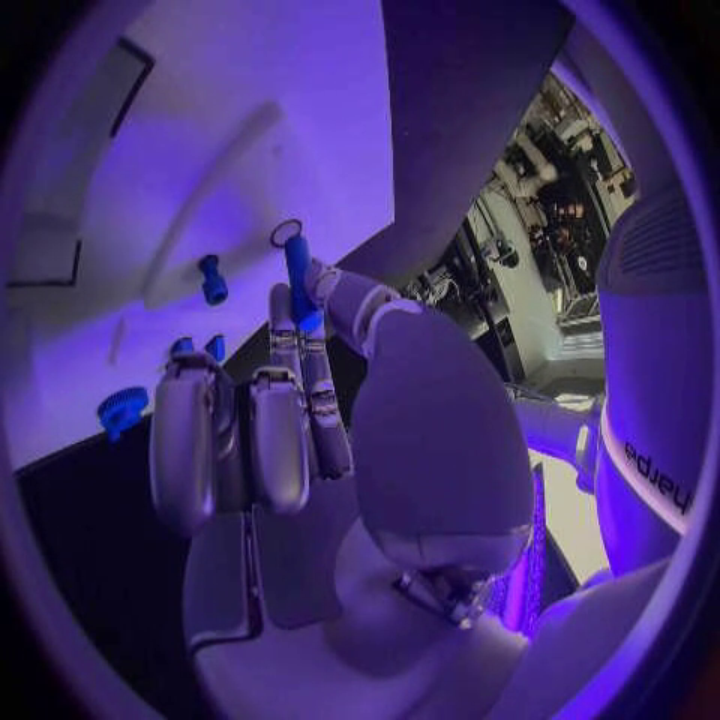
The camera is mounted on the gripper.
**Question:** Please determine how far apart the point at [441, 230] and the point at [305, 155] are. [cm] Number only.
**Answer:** 32.1

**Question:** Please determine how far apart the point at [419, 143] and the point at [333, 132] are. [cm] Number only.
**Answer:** 7.6

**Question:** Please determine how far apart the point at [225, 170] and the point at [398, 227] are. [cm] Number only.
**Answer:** 20.6

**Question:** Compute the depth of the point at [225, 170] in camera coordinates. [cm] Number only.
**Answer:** 6.0

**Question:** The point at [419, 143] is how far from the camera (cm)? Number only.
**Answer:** 11.2

